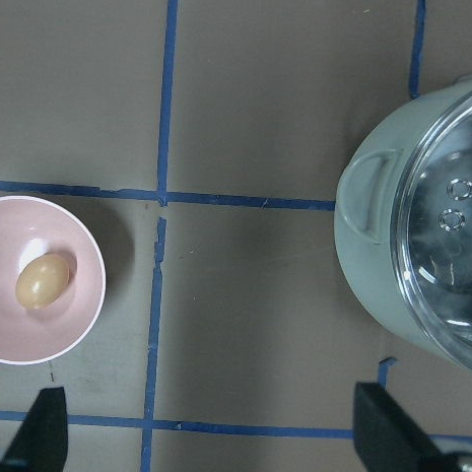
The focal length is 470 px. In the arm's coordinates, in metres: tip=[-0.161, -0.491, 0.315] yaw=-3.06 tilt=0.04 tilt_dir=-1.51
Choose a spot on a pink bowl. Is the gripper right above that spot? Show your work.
Pink bowl: at (3, 232)
Spot straight below the gripper: (182, 265)
Gap right in the picture ≈ -0.175 m
Gap up in the picture ≈ 0.036 m
Picture right, in the arm's axes = (cos(yaw), sin(yaw)) = (cos(-3.06), sin(-3.06)) = (-0.997, -0.082)
Picture up, in the arm's axes = (-sin(yaw), cos(yaw)) = (0.082, -0.997)
Move = gap right * picture right + gap up * picture up = -0.175 * (-0.997, -0.082) + 0.036 * (0.082, -0.997) = (0.177, -0.022) m
Goal = tip + move = (-0.161, -0.491) + (0.177, -0.022) = (0.016, -0.513) m
Length of the move = sqrt(0.177^2 + (-0.022)^2) = 0.178 m
Lined up (within 0.02 m)? 0.178 >= 0.02, so no
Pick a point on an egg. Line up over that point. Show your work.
Egg: at (42, 281)
Spot straight below the gripper: (182, 265)
Gap right in the picture ≈ -0.132 m
Gap up in the picture ≈ -0.008 m
Picture right, in the arm's axes = (cos(yaw), sin(yaw)) = (cos(-3.06), sin(-3.06)) = (-0.997, -0.082)
Picture up, in the arm's axes = (-sin(yaw), cos(yaw)) = (0.082, -0.997)
Move = gap right * picture right + gap up * picture up = -0.132 * (-0.997, -0.082) + (-0.008) * (0.082, -0.997) = (0.131, 0.019) m
Goal = tip + move = (-0.161, -0.491) + (0.131, 0.019) = (-0.030, -0.472) m
Length of the move = sqrt(0.131^2 + 0.019^2) = 0.132 m
Lined up before moving (within 0.02 m)? 0.132 >= 0.02, so no
